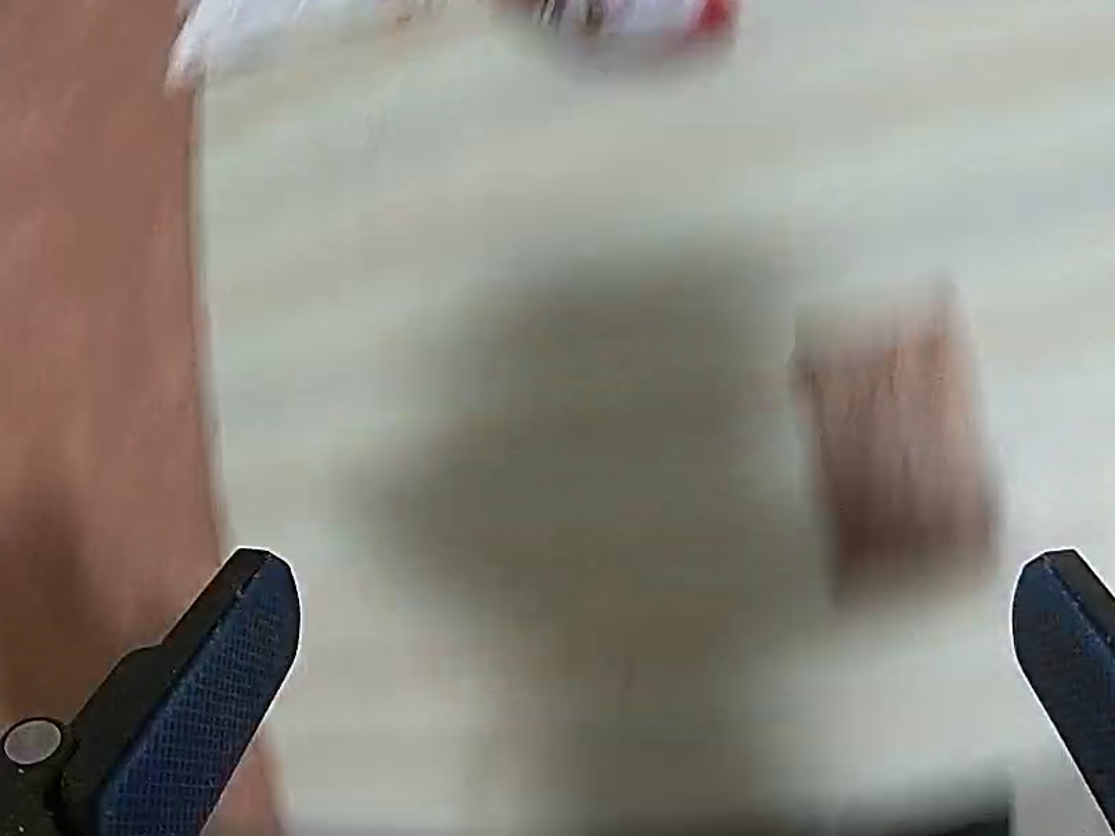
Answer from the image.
- How wide does the hand have to open to take the small brown card?
- 5.4 centimeters
- How far do you reckon the cream table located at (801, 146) is from the small brown card located at (891, 431)?
- 10.1 centimeters
